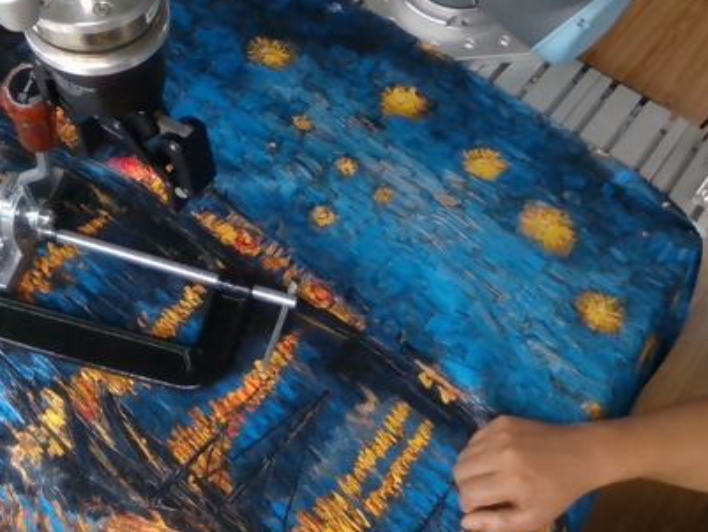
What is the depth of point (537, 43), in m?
0.893
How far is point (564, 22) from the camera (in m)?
0.856
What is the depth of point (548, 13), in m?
0.860
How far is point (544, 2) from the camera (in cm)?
85.0
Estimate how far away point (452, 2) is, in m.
0.981
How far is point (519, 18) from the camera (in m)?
0.891
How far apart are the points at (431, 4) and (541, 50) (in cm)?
16.5
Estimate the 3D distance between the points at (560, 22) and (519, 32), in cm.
5.5
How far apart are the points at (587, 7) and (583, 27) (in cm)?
2.1
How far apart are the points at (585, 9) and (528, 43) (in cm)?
7.8
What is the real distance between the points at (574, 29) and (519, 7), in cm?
6.4
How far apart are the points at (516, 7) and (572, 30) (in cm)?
6.8
